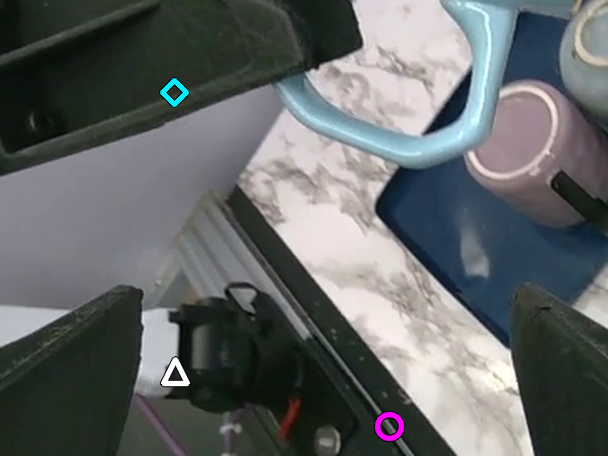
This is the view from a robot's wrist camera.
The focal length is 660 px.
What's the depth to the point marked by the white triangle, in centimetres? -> 52.8 cm
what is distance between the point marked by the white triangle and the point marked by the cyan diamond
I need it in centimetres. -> 41.6 cm
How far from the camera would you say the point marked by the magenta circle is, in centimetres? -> 55.6 cm
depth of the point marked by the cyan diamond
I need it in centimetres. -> 14.4 cm
